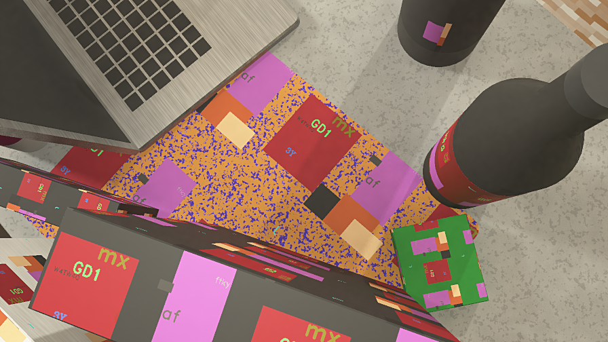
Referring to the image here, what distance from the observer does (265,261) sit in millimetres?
308

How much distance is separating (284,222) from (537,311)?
264mm

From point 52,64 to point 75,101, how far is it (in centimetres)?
5.3

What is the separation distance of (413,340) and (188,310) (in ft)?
0.344

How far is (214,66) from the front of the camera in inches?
21.01

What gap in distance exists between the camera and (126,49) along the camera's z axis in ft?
1.791

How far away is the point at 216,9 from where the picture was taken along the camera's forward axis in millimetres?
543

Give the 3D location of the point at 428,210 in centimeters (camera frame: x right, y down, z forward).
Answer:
(12.7, 4.0, 50.3)

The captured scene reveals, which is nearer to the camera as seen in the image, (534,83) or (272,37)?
(534,83)

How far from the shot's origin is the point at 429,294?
466mm

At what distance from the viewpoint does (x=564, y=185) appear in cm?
49.5

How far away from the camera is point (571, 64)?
0.512m

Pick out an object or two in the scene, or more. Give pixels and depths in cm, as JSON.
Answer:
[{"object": "box", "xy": [212, 287], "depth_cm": 23.3}, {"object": "bottle", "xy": [518, 136], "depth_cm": 28.1}]

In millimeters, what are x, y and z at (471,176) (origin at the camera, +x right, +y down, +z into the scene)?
(118, 4, 345)

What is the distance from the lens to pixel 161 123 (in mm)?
530

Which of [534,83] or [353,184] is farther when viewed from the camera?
[353,184]

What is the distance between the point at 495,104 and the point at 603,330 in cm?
31.0

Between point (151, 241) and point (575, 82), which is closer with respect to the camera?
point (575, 82)
